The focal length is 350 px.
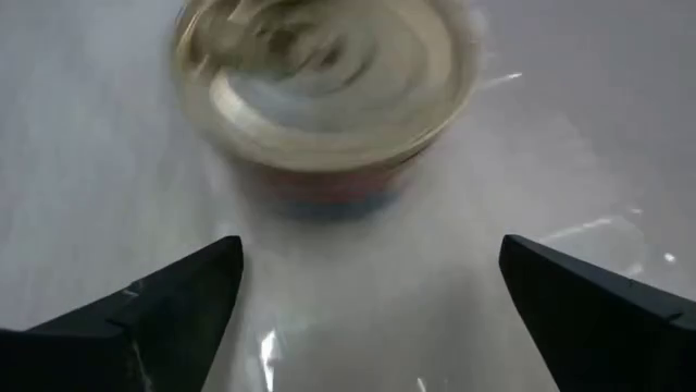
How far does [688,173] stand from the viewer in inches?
5.30

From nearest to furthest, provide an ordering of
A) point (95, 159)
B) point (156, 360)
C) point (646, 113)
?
point (156, 360) → point (95, 159) → point (646, 113)

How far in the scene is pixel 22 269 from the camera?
0.107 m

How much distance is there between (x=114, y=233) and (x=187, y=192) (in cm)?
2.5

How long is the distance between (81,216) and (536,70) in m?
0.187

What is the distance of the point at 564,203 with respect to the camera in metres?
0.126

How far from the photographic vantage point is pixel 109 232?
4.45 inches

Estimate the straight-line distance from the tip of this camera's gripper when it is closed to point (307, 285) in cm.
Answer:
2.5

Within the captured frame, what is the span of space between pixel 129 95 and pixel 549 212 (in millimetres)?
165

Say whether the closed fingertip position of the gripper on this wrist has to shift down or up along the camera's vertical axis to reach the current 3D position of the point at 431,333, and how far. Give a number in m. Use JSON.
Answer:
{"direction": "down", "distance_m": 0.022}

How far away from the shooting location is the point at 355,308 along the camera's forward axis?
0.348ft

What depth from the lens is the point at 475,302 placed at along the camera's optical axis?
0.109 m

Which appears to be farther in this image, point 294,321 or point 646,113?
point 646,113

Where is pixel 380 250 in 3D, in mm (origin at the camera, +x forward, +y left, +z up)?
(115, -11, -18)

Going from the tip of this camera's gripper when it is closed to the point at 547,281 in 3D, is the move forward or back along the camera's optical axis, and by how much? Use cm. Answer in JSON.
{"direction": "back", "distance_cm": 2.3}

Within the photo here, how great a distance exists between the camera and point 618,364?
0.222ft

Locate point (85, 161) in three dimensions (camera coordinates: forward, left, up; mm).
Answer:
(124, 93, 12)

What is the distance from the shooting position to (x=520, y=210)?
12.4cm

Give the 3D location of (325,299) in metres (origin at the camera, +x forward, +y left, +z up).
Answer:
(0.107, 0.007, -0.031)

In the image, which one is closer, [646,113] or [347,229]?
[347,229]

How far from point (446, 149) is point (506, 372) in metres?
0.076

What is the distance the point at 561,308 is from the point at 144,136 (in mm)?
143

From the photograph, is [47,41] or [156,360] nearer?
[156,360]

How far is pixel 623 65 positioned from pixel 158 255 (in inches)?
8.18

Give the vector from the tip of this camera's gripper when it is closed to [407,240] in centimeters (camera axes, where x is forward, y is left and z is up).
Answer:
(0.8, -0.9, 0.4)

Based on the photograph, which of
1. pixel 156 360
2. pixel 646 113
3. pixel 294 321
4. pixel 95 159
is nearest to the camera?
pixel 156 360

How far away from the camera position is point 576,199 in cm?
12.7
